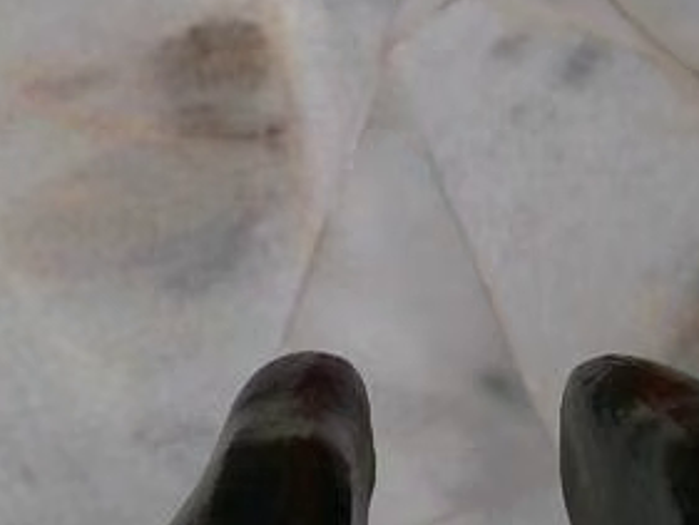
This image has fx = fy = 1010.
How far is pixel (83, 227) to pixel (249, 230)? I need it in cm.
12.2 centimetres
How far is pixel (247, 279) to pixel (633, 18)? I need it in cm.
31.7 centimetres
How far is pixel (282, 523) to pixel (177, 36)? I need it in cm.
70.7 centimetres
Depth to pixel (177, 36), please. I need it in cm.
73.6 centimetres
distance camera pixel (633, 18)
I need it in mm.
698 millimetres
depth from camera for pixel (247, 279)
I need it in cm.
69.0 centimetres
